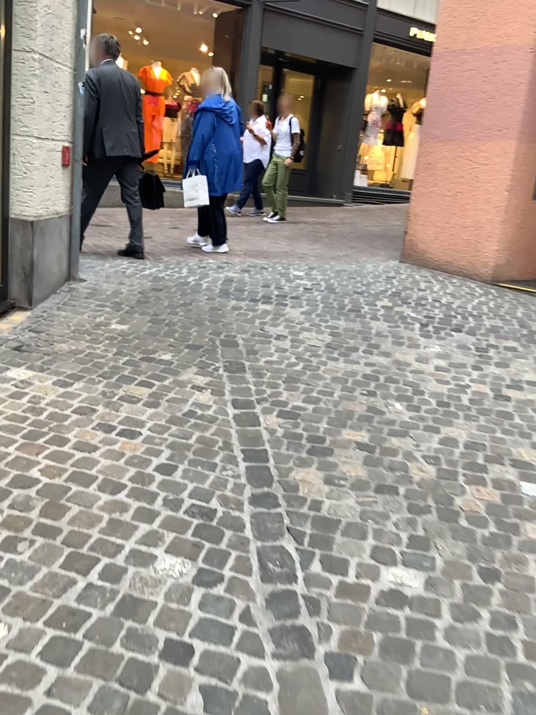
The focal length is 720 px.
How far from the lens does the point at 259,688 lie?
1727mm

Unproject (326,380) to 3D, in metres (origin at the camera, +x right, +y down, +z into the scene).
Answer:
(0.30, 0.12, 3.66)

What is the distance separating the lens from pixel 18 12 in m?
3.88

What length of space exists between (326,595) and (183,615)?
0.43 meters

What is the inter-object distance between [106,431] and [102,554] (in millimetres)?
830

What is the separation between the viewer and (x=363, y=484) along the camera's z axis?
8.89ft

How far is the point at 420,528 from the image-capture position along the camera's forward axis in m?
2.44

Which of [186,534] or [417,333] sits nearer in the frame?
[186,534]

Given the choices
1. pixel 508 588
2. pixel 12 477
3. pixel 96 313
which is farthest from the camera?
pixel 96 313

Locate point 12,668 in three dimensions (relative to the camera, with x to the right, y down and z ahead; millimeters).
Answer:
(-591, 719, 1671)

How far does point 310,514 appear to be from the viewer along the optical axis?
2489 millimetres

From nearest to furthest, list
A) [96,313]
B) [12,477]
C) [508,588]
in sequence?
[508,588] → [12,477] → [96,313]

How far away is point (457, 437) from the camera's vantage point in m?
3.13

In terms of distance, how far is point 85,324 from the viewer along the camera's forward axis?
4.11m

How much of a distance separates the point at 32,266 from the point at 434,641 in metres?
3.23

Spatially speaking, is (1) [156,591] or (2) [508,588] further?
(2) [508,588]

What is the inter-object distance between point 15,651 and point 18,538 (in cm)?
45

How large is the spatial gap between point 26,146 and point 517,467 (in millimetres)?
3092

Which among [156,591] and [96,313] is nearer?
[156,591]

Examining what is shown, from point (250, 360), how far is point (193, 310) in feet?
3.00

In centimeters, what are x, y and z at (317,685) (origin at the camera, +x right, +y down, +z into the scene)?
(12, 80, 176)

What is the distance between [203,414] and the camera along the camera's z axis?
10.4 ft

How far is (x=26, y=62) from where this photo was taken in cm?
394
